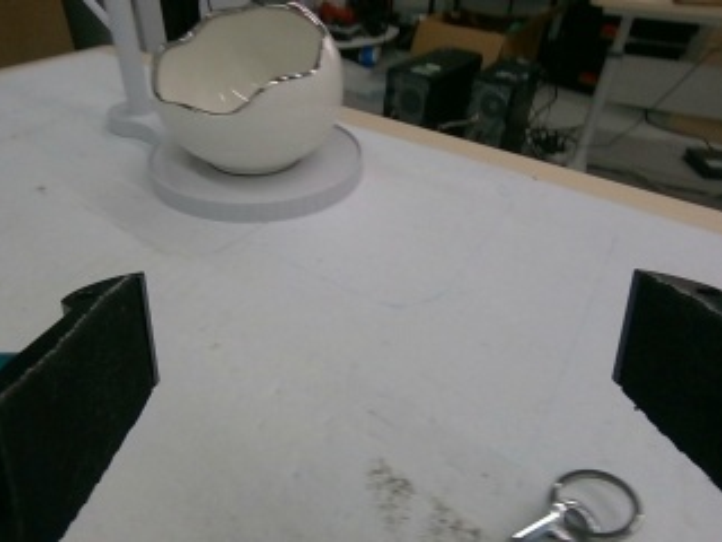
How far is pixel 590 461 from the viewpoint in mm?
205

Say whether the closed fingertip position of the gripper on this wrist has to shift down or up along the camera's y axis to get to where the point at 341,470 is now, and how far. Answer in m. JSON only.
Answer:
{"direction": "down", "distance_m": 0.073}

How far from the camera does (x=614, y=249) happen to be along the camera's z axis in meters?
0.33

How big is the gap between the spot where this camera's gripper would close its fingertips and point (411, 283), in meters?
0.18

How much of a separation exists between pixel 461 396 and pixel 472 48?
8.377 ft

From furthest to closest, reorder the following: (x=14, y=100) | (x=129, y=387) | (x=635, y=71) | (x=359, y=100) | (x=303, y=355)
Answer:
(x=359, y=100) > (x=635, y=71) > (x=14, y=100) > (x=303, y=355) > (x=129, y=387)

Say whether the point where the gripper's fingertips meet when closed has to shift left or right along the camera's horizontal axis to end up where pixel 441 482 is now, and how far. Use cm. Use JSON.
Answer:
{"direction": "right", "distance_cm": 2.9}

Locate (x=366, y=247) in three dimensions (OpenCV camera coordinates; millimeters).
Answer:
(3, -15, 315)

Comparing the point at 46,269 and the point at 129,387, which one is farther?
the point at 46,269

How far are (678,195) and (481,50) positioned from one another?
1.16 metres

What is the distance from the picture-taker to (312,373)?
0.23 metres

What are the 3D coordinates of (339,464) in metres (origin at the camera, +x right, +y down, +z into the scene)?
(-0.009, 0.077, 0.196)

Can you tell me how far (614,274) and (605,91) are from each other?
1561 mm

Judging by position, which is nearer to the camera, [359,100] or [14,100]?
[14,100]

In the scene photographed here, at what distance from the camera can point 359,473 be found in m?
0.19

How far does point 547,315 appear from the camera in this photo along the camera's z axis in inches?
10.77

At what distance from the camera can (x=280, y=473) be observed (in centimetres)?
19.2

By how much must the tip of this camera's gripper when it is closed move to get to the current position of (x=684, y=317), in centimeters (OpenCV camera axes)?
(5.0, 0.1, -3.2)

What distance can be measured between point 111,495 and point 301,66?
0.30m

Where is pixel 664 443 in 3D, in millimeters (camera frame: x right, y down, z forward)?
(128, 73, 214)

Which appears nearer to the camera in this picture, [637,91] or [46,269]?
[46,269]

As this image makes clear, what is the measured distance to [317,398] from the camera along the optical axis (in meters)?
0.22

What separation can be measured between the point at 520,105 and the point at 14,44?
1.84 metres

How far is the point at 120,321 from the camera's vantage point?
0.258ft

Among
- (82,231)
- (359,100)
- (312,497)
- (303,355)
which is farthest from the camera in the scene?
(359,100)

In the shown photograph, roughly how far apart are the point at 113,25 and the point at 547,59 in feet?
8.75

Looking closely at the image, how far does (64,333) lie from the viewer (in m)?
0.07
